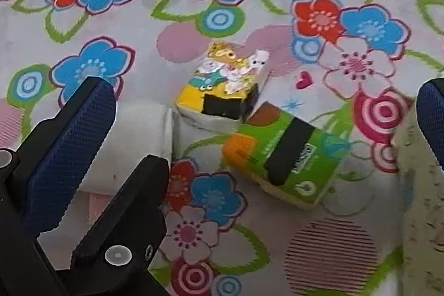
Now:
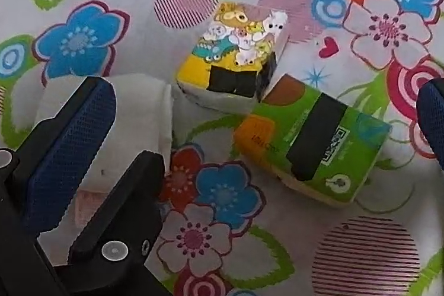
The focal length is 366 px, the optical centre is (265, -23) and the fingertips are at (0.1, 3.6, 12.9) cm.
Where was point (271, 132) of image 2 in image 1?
[252, 147]
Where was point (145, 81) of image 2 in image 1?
[149, 105]
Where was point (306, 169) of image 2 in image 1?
[280, 176]
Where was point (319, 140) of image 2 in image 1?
[291, 154]
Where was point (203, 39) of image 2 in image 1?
[198, 72]
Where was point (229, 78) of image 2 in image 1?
[219, 104]
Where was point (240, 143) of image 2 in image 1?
[227, 156]
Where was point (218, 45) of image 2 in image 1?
[210, 77]
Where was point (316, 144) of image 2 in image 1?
[288, 157]
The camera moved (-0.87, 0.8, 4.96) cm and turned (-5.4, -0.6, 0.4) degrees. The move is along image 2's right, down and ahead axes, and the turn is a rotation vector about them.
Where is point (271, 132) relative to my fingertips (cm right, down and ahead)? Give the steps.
Same point in image 1: (252, 147)
Lens distortion: too large to triangulate
Depth by eye ≈ 18.0 cm
Right of the camera ≈ 0.3 cm
Down from the camera ≈ 8.1 cm
Offset = (right, down, depth) − fingertips = (0.3, 8.1, 18.0) − (0.1, 3.6, 12.9) = (0.2, 4.5, 5.1) cm
If I closed now, would that point be between the fingertips? no
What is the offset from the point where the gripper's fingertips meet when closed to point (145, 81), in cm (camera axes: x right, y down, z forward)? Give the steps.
Same point in image 1: (149, 105)
Lens distortion: too large to triangulate
Depth by eye ≈ 20.0 cm
Right of the camera ≈ -7.0 cm
Down from the camera ≈ 6.1 cm
Offset = (right, down, depth) − fingertips = (-7.0, 6.1, 20.0) − (0.1, 3.6, 12.9) = (-7.1, 2.5, 7.1) cm
If I closed now, would that point be between the fingertips? no
